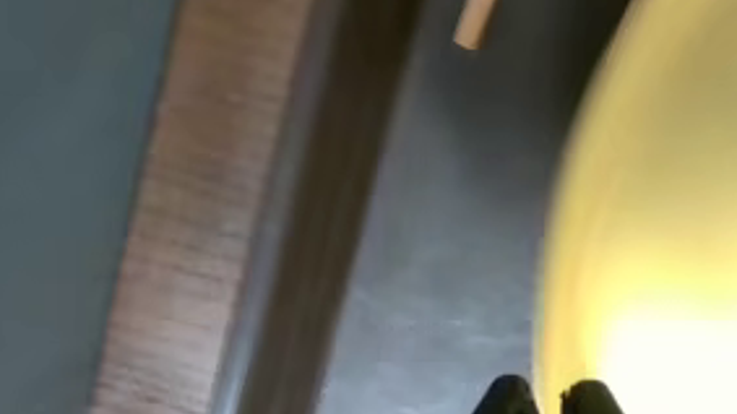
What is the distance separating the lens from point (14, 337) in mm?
147

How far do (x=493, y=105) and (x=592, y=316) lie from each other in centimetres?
4.3

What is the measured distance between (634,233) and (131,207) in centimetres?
9.2

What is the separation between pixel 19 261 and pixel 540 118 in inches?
3.30

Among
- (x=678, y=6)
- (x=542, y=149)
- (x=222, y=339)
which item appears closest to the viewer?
(x=678, y=6)

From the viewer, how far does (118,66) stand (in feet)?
0.48

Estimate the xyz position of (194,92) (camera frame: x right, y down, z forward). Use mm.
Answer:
(-30, -21, 158)

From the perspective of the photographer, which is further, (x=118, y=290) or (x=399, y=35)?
(x=118, y=290)

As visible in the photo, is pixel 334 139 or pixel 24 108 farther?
pixel 334 139

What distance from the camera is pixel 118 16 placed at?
0.14 m

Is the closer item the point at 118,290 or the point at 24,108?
the point at 24,108

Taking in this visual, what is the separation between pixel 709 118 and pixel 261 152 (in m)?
0.08

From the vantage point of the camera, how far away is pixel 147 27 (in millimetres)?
150

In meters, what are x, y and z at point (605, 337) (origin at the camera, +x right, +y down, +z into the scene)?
(0.035, 0.019, 0.122)

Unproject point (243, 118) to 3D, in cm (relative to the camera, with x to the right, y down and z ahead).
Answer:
(-2.1, -1.6, 15.7)

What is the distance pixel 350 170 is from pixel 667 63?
6.0cm

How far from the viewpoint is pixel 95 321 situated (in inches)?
6.58

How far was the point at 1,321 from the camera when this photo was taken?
14.2 cm

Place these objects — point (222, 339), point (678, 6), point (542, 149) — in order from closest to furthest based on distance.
point (678, 6), point (542, 149), point (222, 339)

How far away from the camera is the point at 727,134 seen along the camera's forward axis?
0.397ft

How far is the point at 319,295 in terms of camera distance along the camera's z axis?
0.526 feet

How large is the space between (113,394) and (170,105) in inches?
2.21

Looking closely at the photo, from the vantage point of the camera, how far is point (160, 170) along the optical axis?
163mm
